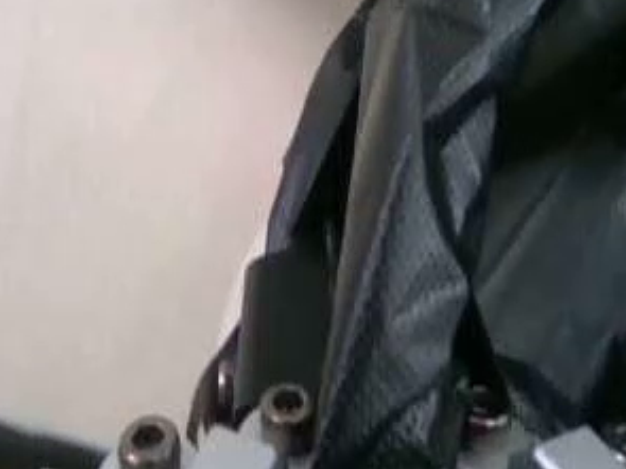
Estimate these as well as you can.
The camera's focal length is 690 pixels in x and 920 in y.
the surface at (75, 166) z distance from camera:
42.4 cm
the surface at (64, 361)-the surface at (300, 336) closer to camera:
the surface at (300, 336)
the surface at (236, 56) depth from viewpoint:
40.1 cm
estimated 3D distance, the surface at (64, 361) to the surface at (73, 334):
2.1 cm
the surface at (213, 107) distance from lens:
41.5 cm
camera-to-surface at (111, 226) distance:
44.6 cm
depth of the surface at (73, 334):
48.3 cm
